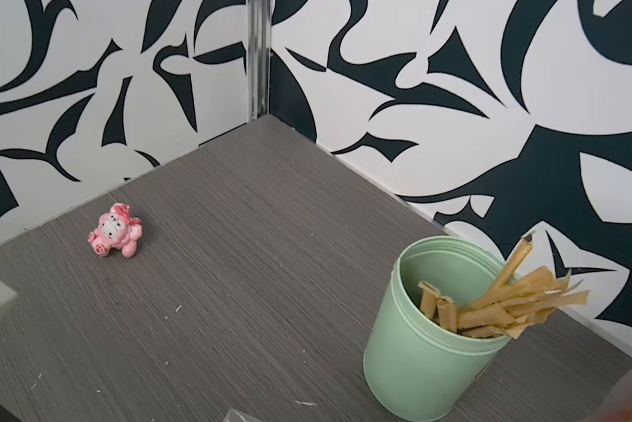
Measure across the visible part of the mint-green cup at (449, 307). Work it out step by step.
Actual size ≈ 17.7 cm
Edges: (410, 421), (472, 242)
Size in pixels = √((472 - 410)² + (421 - 242)²) = 189 px
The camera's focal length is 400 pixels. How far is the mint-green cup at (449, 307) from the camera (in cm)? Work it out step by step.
Depth = focal length · actual size / size in pixels = 400 · 17.7 / 189 = 37.5 cm
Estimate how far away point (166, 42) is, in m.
0.64
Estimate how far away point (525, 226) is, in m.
0.54
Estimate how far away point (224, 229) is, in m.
0.58
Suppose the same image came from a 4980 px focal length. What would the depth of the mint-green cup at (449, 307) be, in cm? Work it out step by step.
Depth = focal length · actual size / size in pixels = 4980 · 17.7 / 189 = 466.4 cm
